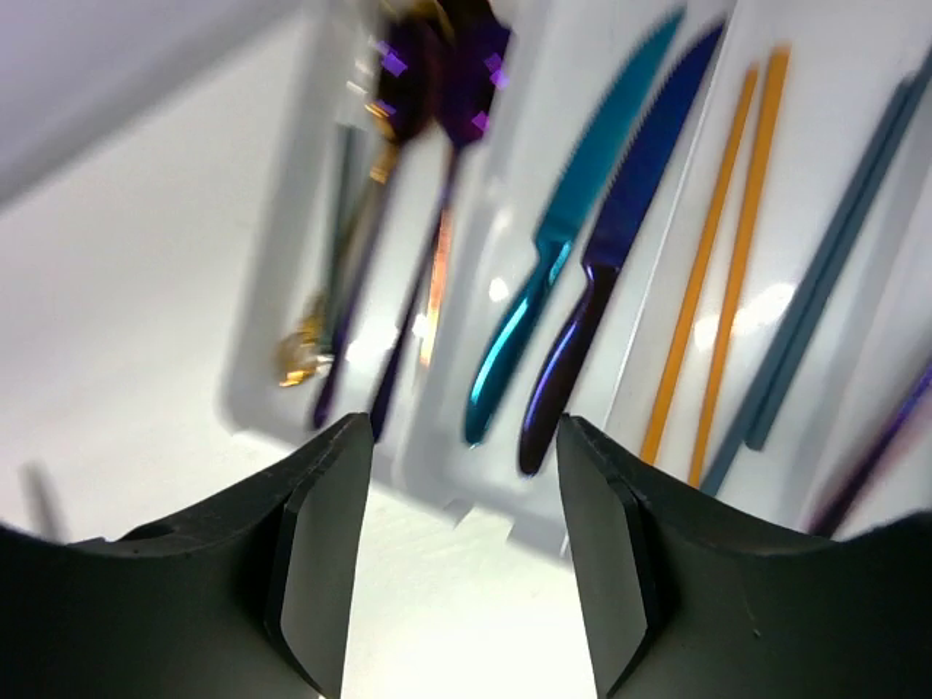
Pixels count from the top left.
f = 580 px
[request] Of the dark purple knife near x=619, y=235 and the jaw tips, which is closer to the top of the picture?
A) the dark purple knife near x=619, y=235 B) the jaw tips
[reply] A) the dark purple knife near x=619, y=235
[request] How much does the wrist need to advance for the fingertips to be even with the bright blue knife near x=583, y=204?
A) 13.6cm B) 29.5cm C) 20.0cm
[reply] A) 13.6cm
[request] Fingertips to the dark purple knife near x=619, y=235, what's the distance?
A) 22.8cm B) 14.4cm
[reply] B) 14.4cm
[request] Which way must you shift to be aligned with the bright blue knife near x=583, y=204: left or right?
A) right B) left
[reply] A) right
